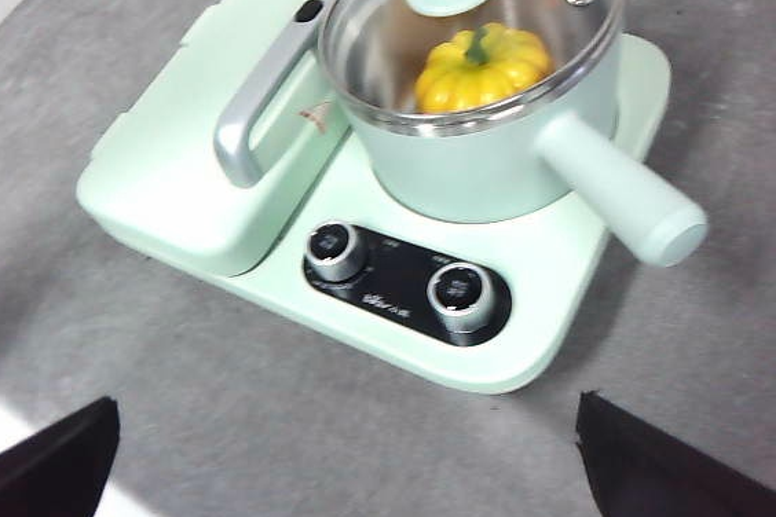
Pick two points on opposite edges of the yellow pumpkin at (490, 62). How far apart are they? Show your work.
Real size ~ 7.6 cm
Edge pixels: (413, 87), (542, 46)
Apparent size = sqrt((542 - 413)**2 + (87 - 46)**2) = 135 px
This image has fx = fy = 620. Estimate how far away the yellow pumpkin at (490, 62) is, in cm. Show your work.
Distance = focal length * real size / apparent size = 620 * 7.6 / 135 = 34.9 cm
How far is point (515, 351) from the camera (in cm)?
31.8
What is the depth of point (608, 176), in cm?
28.0
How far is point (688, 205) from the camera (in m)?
0.26
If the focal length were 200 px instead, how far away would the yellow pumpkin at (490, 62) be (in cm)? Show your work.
Distance = focal length * real size / apparent size = 200 * 7.6 / 135 = 11.3 cm
